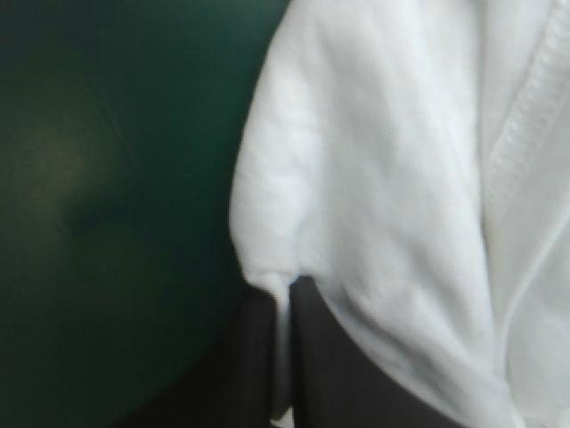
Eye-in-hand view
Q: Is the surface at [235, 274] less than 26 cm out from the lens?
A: Yes
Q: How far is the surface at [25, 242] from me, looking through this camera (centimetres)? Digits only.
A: 11.7
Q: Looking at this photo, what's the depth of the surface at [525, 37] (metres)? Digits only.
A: 0.097
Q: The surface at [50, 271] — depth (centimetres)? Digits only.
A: 12.0
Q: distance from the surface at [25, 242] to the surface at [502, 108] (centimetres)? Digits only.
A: 12.3
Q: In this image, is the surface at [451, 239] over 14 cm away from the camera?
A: No
